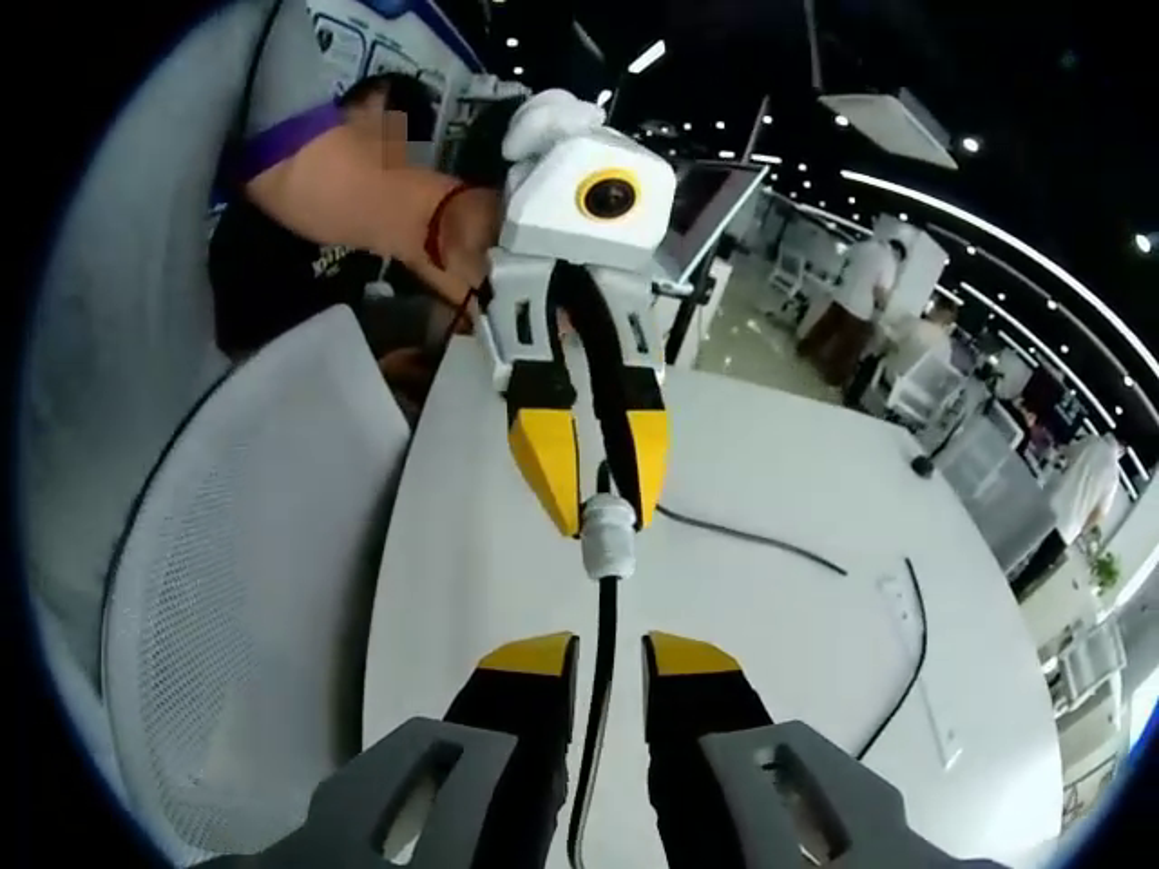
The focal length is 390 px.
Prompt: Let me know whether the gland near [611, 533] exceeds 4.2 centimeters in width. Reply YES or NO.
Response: NO

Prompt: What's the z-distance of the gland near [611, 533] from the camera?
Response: 12.8 centimeters

